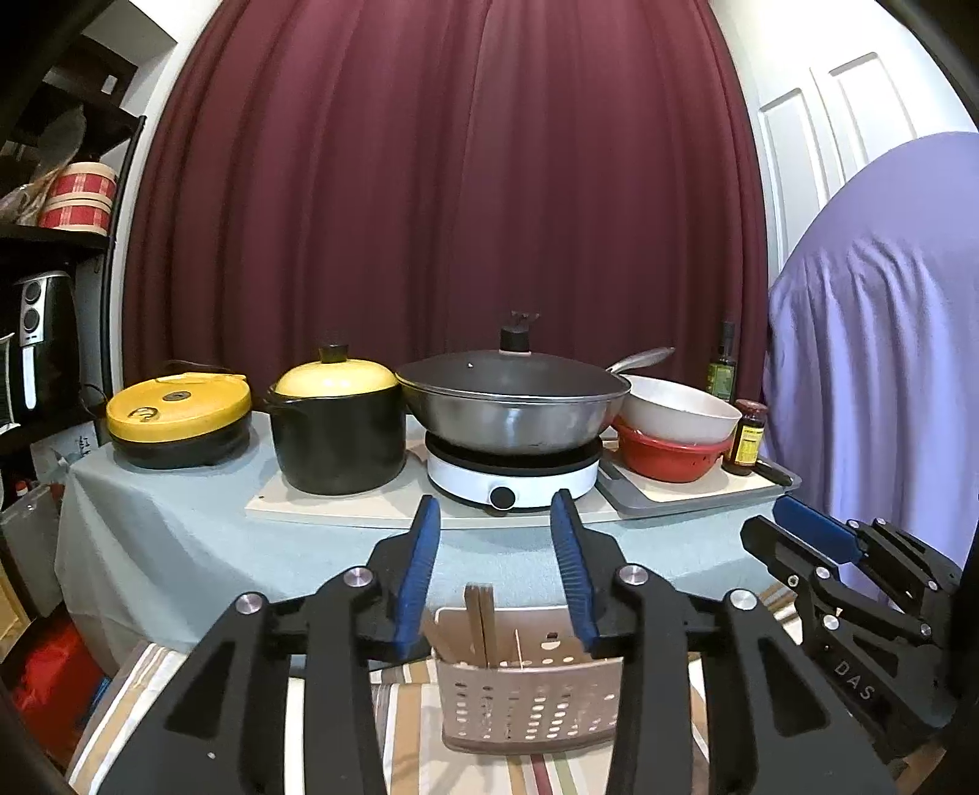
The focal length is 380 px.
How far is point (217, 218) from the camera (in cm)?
67.3
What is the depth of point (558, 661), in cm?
27.9
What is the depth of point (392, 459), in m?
0.547
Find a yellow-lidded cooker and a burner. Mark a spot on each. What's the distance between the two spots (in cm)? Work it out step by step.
Yellow-lidded cooker: at (188, 417), depth ≈ 42.3 cm
Burner: at (501, 481), depth ≈ 43.6 cm
Offset in the image plane ≈ 47.1 cm
Depth offset = 43.6 - 42.3 = 1.3 cm
Distance = √(offset in the image plane² + depth offset²) = √(47.1² + 1.3²) = 47.1 cm
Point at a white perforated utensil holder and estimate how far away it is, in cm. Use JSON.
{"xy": [549, 696], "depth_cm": 21.2}
